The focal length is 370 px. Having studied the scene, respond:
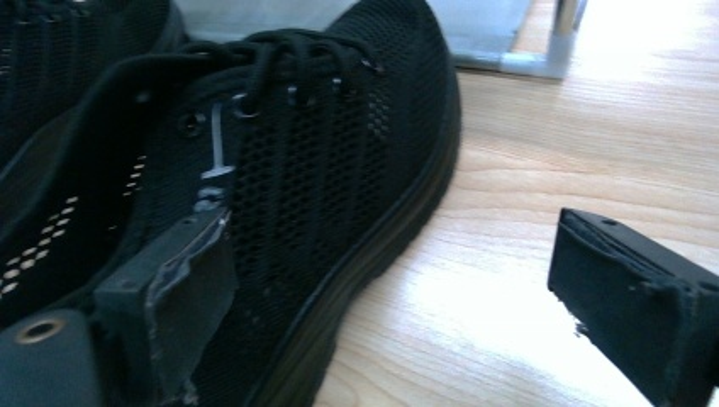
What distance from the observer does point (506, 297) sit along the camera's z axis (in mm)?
152

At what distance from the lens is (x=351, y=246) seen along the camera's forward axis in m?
0.145

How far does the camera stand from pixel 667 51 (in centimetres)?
20.0

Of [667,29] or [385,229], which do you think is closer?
[385,229]

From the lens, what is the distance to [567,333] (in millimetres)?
140

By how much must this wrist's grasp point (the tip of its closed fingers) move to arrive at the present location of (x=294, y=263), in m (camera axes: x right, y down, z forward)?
(-0.032, 0.013, 0.021)

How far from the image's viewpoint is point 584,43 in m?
0.219

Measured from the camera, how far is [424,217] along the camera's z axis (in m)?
0.176

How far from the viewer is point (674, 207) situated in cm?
15.5

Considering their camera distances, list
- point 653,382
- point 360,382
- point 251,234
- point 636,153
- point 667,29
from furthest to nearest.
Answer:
1. point 667,29
2. point 636,153
3. point 360,382
4. point 251,234
5. point 653,382

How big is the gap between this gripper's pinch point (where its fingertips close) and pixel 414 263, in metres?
0.063

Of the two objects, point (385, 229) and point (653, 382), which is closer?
point (653, 382)

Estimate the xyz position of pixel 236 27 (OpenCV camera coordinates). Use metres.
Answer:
(-0.111, -0.161, 0.334)

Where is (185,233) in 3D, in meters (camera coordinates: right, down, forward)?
(-0.038, 0.006, 0.080)

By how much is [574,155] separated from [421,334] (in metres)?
0.115

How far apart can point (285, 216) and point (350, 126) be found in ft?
0.144

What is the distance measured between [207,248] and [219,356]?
4.4cm

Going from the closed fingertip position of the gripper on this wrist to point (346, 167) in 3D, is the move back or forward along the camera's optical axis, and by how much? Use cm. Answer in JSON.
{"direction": "forward", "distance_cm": 3.3}

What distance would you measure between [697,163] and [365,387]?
0.575ft

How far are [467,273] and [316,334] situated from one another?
0.070 m

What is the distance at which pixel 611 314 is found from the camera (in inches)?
3.00

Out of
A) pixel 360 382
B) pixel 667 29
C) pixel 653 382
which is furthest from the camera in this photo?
pixel 667 29

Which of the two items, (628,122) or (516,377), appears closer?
(516,377)

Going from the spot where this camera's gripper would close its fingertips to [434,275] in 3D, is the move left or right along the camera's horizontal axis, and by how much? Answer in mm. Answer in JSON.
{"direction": "right", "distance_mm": 25}

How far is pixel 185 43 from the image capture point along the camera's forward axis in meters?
0.344

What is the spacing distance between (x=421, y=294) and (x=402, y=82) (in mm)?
94

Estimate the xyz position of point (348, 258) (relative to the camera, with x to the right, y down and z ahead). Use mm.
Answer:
(-4, 21, 144)
